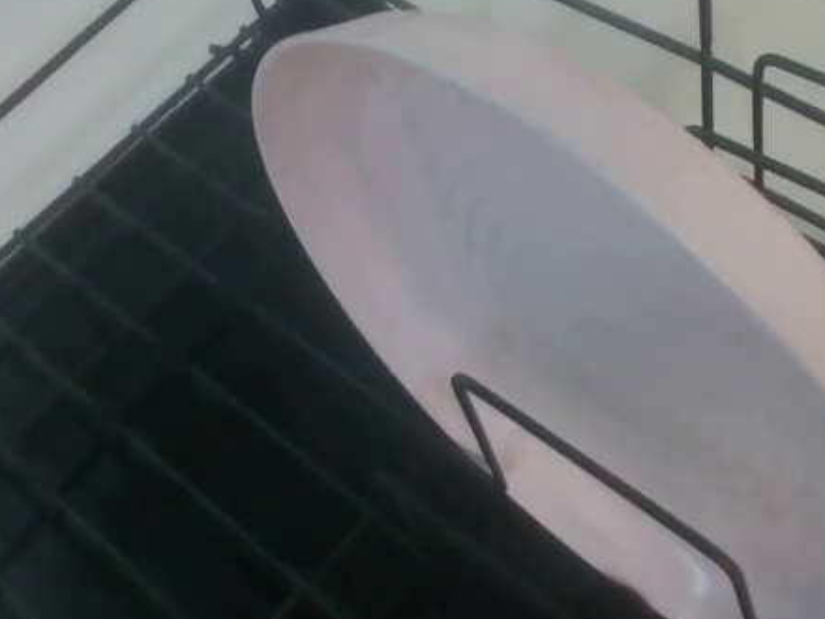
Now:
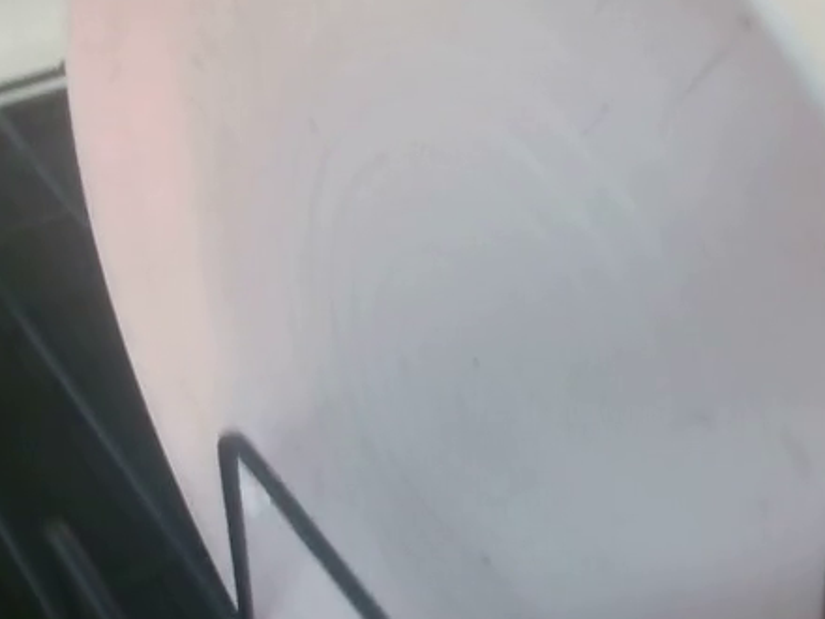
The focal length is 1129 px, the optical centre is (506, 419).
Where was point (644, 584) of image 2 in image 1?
[758, 397]
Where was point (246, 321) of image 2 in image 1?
[424, 275]
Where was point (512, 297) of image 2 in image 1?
[613, 241]
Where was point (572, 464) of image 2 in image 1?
[688, 333]
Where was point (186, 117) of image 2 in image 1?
[341, 160]
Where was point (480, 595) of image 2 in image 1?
[653, 422]
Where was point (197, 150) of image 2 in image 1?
[355, 177]
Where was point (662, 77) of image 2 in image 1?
[668, 121]
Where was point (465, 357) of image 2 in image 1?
[593, 278]
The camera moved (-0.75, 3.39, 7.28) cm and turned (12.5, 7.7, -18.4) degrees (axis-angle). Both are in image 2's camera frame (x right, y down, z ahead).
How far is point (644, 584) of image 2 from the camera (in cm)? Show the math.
Match in image 1: (758, 397)
Lens distortion: small
With the camera's turn undone = (758, 397) rotated by (-12.5, -7.7, 18.4) degrees = (563, 698)
Disparity in y = 698 - 584 = 114 px
Pixels from centre = 698 - 419 = 279 px
Depth = (focal length × move down - pixels from centre × move ahead) / disparity = (1129 × 3.39 - 279 × 7.28) / 114 = (3827.31 - 2031.12) / 114 = 1796.19 / 114 = 15.8 cm
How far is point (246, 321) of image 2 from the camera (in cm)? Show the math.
Match in image 1: (424, 275)
Lens distortion: small
With the camera's turn undone = (424, 275) rotated by (-12.5, -7.7, 18.4) degrees = (283, 475)
Disparity in y = 475 - 321 = 154 px
Pixels from centre = 475 - 419 = 56 px
Depth = (focal length × move down - pixels from centre × move ahead) / disparity = (1129 × 3.39 - 56 × 7.28) / 154 = (3827.31 - 407.68) / 154 = 3419.63 / 154 = 22.2 cm
